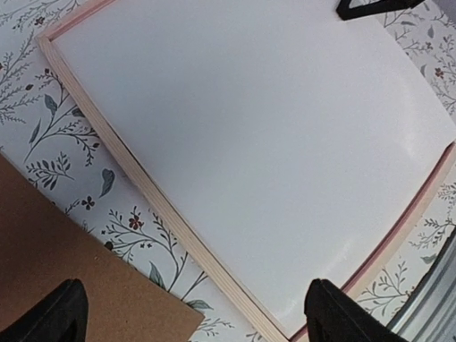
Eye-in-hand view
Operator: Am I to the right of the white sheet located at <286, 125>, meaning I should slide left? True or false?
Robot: False.
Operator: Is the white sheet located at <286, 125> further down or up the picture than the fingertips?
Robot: Up.
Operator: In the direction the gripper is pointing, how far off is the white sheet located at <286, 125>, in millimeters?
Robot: 220
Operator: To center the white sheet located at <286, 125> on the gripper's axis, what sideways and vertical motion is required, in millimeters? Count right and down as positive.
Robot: [92, 26]
